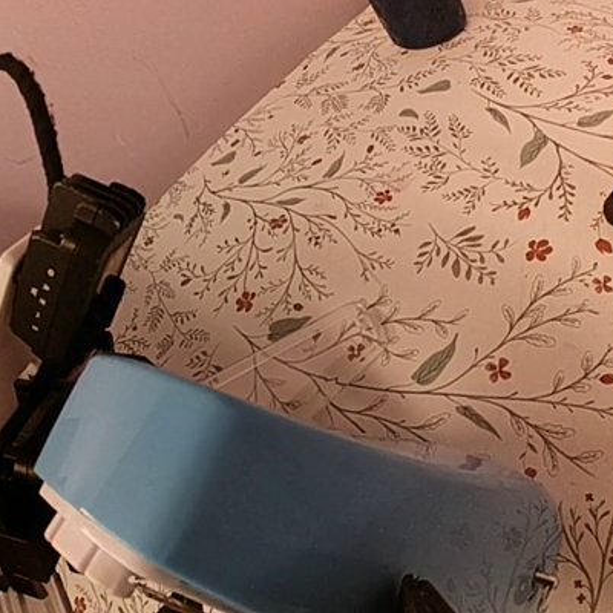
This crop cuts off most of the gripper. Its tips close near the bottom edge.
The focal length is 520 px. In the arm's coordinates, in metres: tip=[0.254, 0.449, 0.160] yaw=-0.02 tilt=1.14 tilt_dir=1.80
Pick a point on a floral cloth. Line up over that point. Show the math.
Floral cloth: at (431, 183)
Going straight down, the gripper lands at: (301, 607)
Error right in the picture ~ 0.033 m
Error up in the picture ~ 0.283 m
Picture right, in the arm's axes = (cos(yaw), sin(yaw)) = (cos(-0.02), sin(-0.02)) = (1.000, -0.020)
Picture up, in the arm's axes = (-sin(yaw), cos(yaw)) = (0.020, 1.000)
Move = error right * picture right + error up * picture up = 0.033 * (1.000, -0.020) + 0.283 * (0.020, 1.000) = (0.039, 0.282) m
Goal = tip + move = (0.254, 0.449) + (0.039, 0.282) = (0.293, 0.731) m
Length of the move = sqrt(0.039**2 + 0.282**2) = 0.285 m
Lined up already (within 0.02 m)? 0.285 >= 0.02, so no
